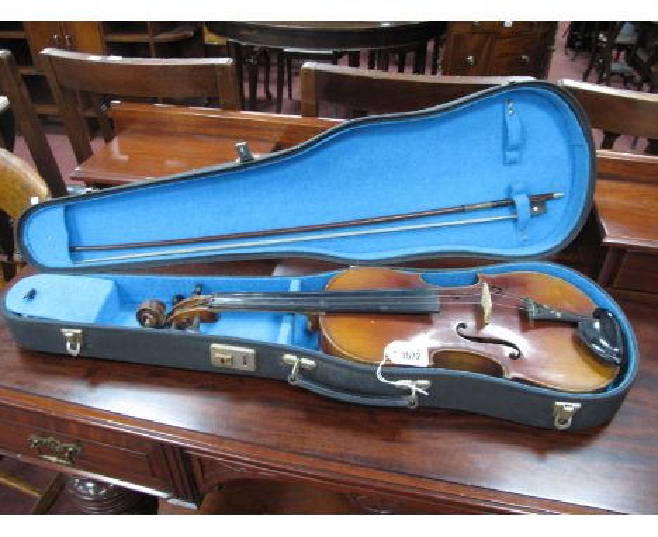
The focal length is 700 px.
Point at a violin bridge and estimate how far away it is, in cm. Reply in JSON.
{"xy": [487, 302], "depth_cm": 78.2}
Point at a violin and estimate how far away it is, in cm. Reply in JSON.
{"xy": [440, 322], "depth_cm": 79.1}
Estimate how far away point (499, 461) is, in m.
0.723
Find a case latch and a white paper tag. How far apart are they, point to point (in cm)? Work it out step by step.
Case latch: pixel (232, 357), depth ≈ 78.1 cm
White paper tag: pixel (407, 353), depth ≈ 75.4 cm
Gap across the image ≈ 19.0 cm
Depth gap = 78.1 - 75.4 = 2.7 cm
Distance = √(gap across the image² + depth gap²) = √(19.0² + 2.7²) = 19.2 cm
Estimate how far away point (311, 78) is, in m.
1.003
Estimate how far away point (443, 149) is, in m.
0.856
